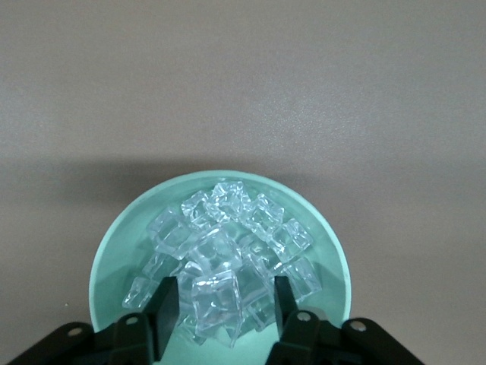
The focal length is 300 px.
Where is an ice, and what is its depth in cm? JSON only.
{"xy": [263, 216], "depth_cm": 16.8}
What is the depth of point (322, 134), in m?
0.194
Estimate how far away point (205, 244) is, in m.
0.172
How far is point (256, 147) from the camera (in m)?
0.194
